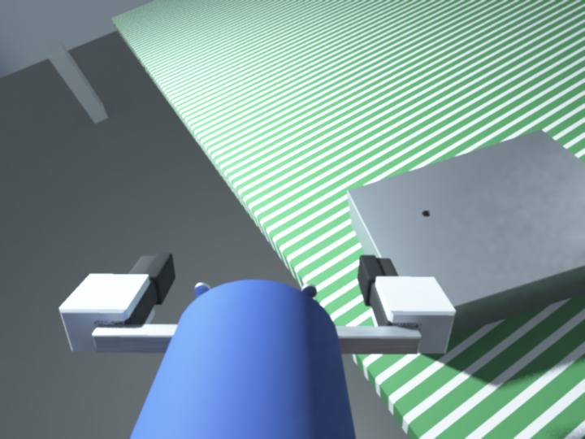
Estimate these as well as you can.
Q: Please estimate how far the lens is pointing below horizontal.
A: roughly 47°
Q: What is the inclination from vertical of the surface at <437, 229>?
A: roughly 90°
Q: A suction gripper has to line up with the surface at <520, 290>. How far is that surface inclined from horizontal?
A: roughly 89°
